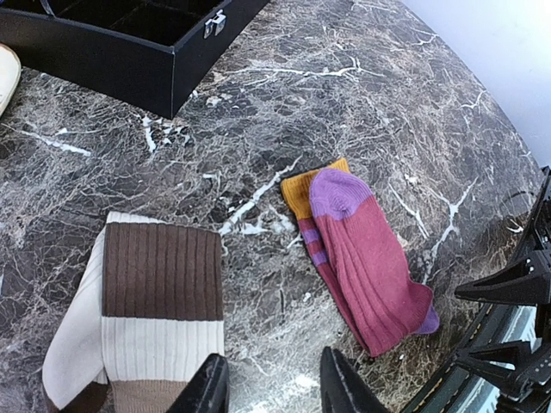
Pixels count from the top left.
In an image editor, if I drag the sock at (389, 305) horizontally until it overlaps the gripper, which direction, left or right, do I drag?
left

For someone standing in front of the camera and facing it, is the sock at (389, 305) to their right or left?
left

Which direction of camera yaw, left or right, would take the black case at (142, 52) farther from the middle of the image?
right

